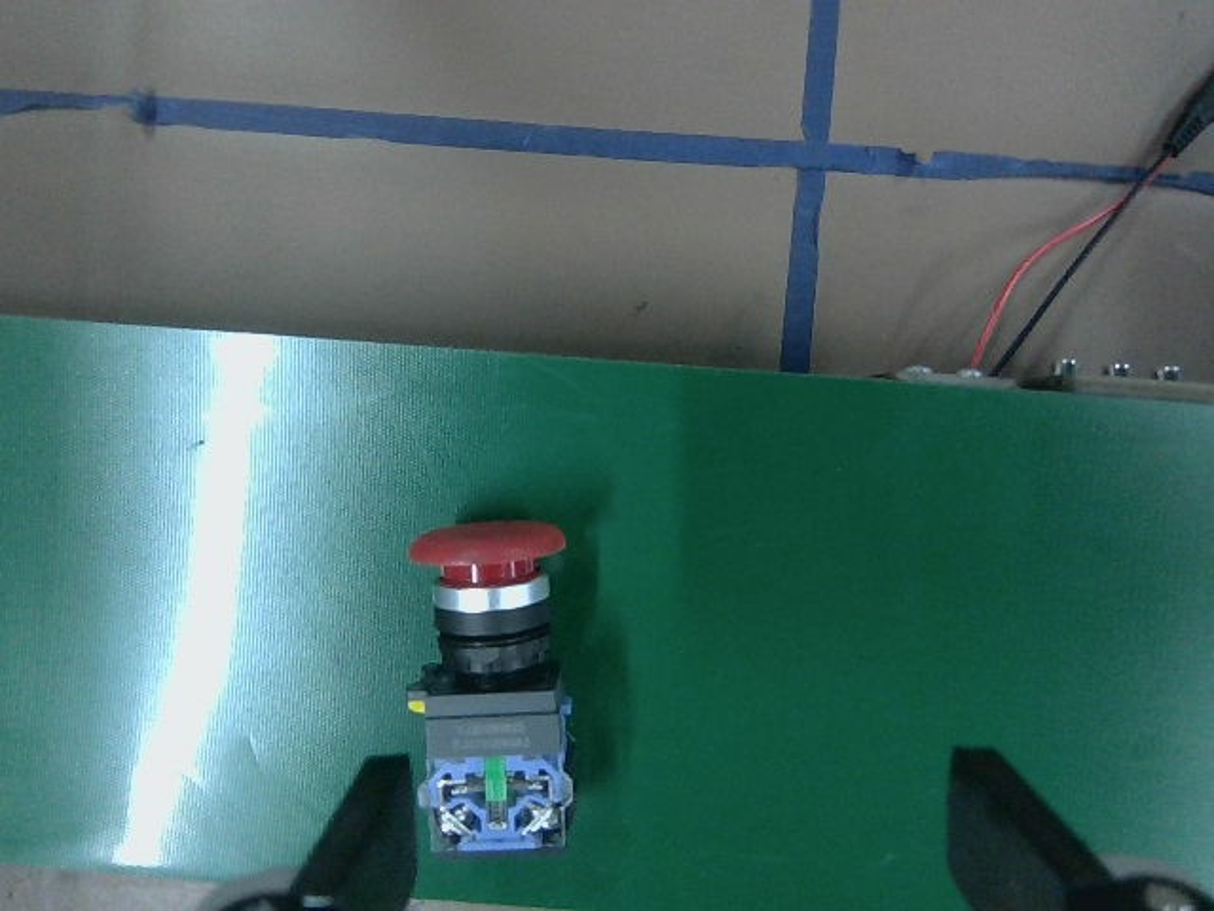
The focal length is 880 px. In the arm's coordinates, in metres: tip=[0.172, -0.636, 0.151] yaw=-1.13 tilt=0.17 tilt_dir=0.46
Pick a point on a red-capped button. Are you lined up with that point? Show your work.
Red-capped button: at (482, 555)
Where the gripper would land: (657, 684)
Gap right in the image: about -0.042 m
Gap up in the image: about 0.038 m
Image right, in the arm's axes = (cos(yaw), sin(yaw)) = (cos(-1.13), sin(-1.13)) = (0.427, -0.904)
Image up, in the arm's axes = (-sin(yaw), cos(yaw)) = (0.904, 0.427)
Move = gap right * image right + gap up * image up = -0.042 * (0.427, -0.904) + 0.038 * (0.904, 0.427) = (0.016, 0.054) m
Target = tip + move = (0.172, -0.636) + (0.016, 0.054) = (0.188, -0.582) m
Length of the move = sqrt(0.016^2 + 0.054^2) = 0.056 m
Lined up (within 0.02 m)? 0.056 >= 0.02, so no
